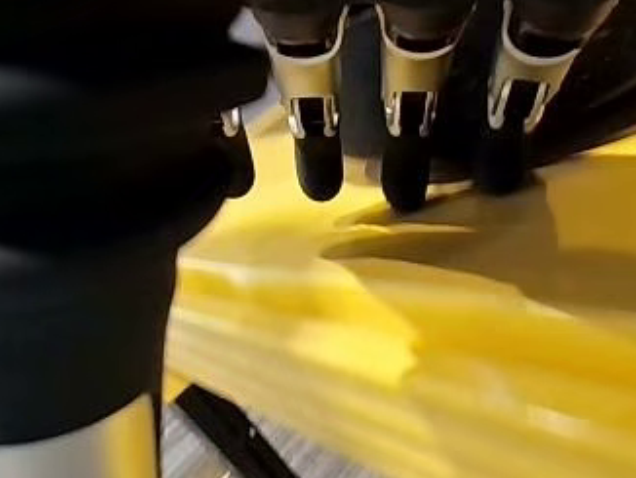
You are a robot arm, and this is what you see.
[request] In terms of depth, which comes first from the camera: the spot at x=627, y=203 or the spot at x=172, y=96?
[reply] The spot at x=172, y=96
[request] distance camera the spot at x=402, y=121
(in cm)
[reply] 14.9 cm
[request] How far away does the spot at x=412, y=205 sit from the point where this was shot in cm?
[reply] 16.5 cm
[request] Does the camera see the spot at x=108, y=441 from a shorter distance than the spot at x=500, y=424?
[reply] Yes
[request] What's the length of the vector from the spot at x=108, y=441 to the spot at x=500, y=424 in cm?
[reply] 6.7 cm
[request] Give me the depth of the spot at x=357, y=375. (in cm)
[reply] 13.4 cm
